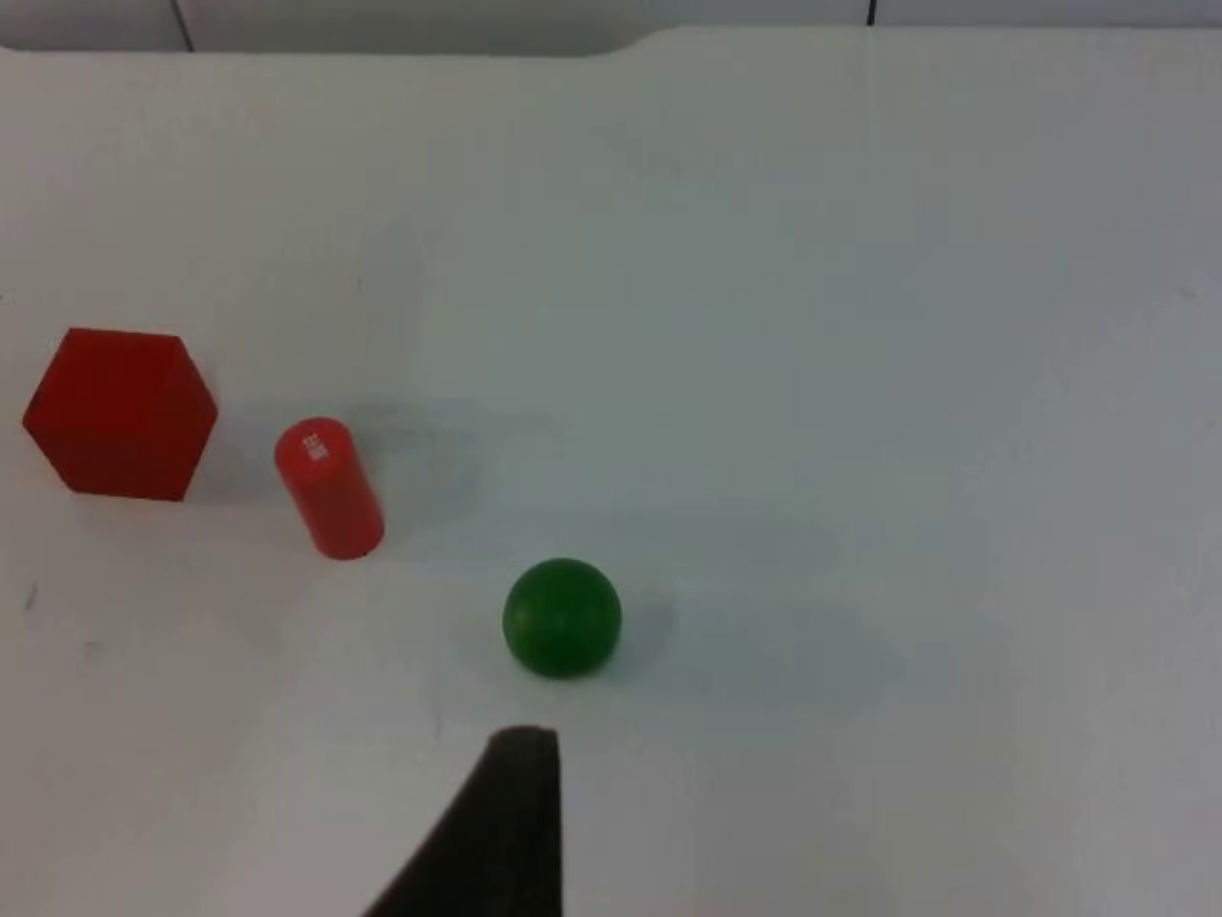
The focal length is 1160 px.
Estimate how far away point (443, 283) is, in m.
0.557
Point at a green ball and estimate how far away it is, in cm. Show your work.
Location: (562, 616)
Edge pixels: (562, 558), (562, 679)
Span in the image = 679 - 558 = 121 px
Physical span ~ 4.3 cm
Distance from the camera = focal length * physical span / span in the image = 1160 * 4.3 / 121 = 41.2 cm
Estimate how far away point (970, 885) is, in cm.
38.7
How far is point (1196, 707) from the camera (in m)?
0.420
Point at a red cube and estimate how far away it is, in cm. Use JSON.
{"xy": [117, 411], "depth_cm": 45.3}
